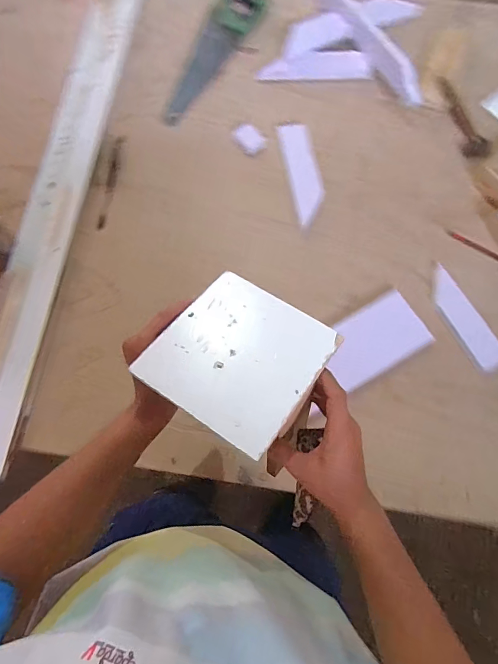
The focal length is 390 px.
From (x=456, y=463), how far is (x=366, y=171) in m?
0.611

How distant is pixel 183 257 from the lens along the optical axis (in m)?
0.825

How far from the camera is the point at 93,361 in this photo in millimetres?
744

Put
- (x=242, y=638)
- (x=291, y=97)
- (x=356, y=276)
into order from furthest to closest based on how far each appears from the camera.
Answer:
(x=291, y=97)
(x=356, y=276)
(x=242, y=638)

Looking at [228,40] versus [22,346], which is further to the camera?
[228,40]

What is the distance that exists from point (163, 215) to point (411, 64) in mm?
663

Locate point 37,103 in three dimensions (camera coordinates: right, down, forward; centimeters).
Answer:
(-59.0, -63.3, 110.6)

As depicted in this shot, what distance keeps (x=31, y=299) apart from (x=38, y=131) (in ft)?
2.172

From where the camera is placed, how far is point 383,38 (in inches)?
39.15

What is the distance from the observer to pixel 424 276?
0.810 metres

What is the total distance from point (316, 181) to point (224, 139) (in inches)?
9.11

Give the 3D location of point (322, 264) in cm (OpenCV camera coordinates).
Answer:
(14.7, -13.4, 81.4)

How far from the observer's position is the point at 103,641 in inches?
8.28

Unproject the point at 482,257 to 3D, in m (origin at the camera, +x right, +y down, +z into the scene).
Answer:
(0.453, -0.142, 0.802)

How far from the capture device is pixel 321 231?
833 mm

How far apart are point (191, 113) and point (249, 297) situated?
2.268ft

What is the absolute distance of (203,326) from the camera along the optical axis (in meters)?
0.414

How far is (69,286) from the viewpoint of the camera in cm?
76.2

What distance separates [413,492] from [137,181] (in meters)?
0.825

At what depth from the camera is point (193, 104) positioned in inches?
37.05

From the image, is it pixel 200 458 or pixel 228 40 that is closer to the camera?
pixel 200 458

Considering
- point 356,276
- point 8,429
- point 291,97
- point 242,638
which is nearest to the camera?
point 242,638

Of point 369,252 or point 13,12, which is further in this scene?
point 13,12
